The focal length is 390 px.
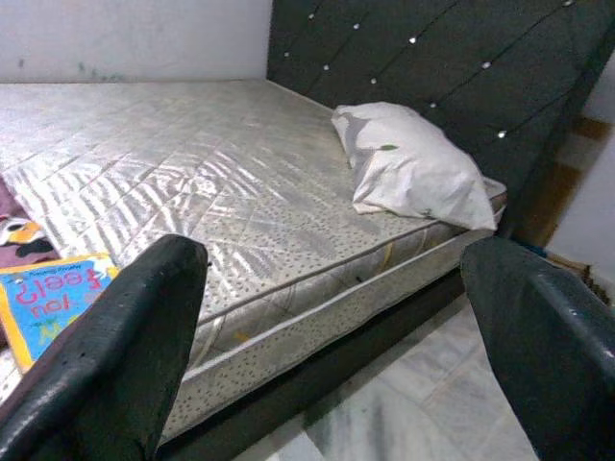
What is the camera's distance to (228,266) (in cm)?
68.8

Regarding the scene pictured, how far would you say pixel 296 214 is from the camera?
0.871 metres

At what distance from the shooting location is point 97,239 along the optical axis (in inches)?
27.26

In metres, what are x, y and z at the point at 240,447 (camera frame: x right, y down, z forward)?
(-0.132, 0.434, 0.773)

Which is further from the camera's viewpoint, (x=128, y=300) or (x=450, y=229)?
(x=450, y=229)

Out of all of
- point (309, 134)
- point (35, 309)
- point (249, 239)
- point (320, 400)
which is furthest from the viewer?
point (309, 134)

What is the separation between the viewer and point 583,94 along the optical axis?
1.086 meters

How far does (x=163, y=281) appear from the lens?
7.5 centimetres

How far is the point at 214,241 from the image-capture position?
74.0 cm

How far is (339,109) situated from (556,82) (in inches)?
24.80

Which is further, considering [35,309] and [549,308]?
[35,309]

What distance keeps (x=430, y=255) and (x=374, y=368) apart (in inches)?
12.81

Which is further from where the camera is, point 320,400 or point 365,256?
point 320,400

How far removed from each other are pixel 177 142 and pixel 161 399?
1112 millimetres

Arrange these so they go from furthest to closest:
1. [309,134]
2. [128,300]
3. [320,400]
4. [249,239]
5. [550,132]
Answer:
1. [309,134]
2. [550,132]
3. [320,400]
4. [249,239]
5. [128,300]

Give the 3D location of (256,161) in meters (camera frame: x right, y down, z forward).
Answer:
(-0.142, -0.178, 1.076)

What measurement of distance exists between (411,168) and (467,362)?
560 mm

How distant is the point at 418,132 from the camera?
1054 millimetres

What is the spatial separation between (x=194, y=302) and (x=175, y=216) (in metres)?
0.738

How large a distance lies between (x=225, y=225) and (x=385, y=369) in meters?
0.565

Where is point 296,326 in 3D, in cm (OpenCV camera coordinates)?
(-2.0, 17.2, 68.2)

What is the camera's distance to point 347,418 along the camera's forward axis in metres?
0.881

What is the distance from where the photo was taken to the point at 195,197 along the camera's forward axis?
0.864 m
